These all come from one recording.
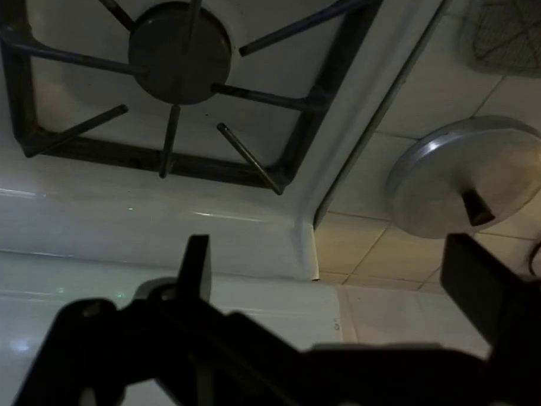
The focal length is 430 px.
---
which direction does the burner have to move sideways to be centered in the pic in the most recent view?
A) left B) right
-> B) right
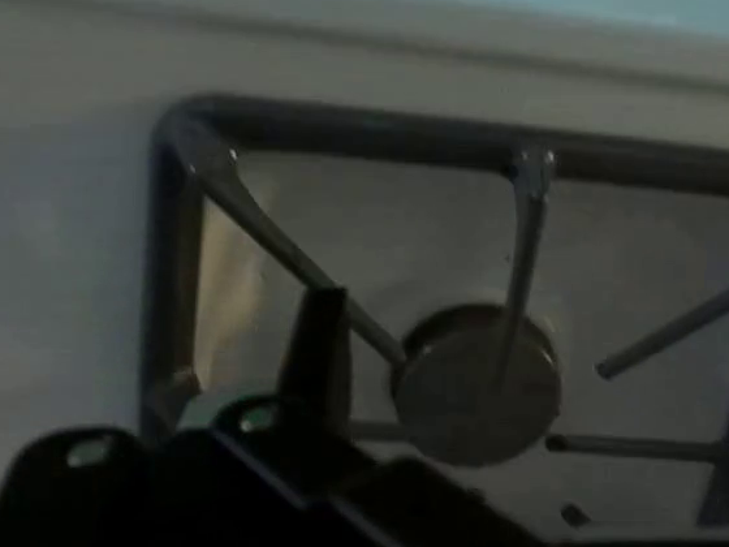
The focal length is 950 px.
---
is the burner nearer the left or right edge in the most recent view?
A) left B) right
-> B) right
